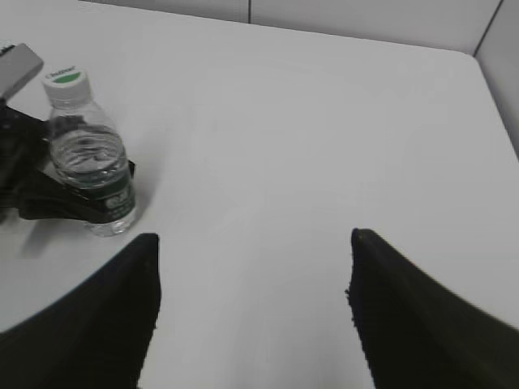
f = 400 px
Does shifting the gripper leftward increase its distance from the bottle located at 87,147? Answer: no
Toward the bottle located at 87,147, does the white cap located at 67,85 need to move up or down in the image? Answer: down
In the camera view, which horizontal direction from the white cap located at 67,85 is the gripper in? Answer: right
